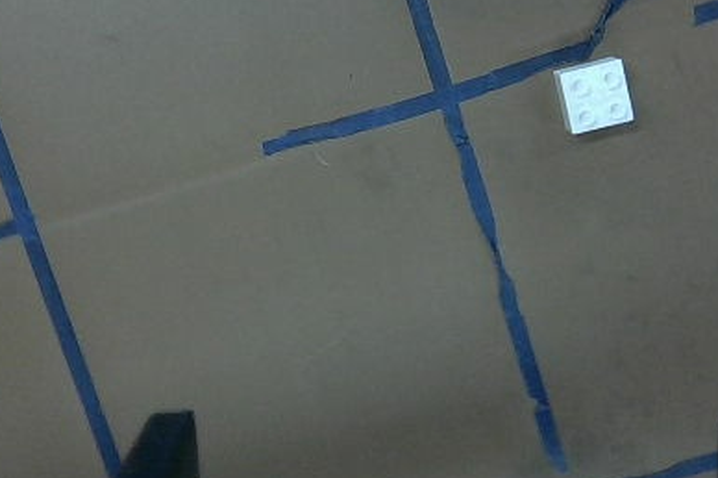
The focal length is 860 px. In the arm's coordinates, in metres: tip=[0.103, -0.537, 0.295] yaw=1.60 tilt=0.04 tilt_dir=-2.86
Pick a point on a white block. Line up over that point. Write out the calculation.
White block: pixel (594, 91)
Going straight down, the gripper lands at: (420, 186)
Gap right in the image ~ 0.088 m
Gap up in the image ~ 0.049 m
Image right, in the arm's axes = (cos(yaw), sin(yaw)) = (cos(1.60), sin(1.60)) = (-0.029, 1.000)
Image up, in the arm's axes = (-sin(yaw), cos(yaw)) = (-1.000, -0.029)
Move = gap right * image right + gap up * image up = 0.088 * (-0.029, 1.000) + 0.049 * (-1.000, -0.029) = (-0.052, 0.087) m
Target = tip + move = (0.103, -0.537) + (-0.052, 0.087) = (0.051, -0.450) m
Distance to move = sqrt((-0.052)**2 + 0.087**2) = 0.101 m
Lined up before the move (within 0.02 m)? 0.101 >= 0.02, so no
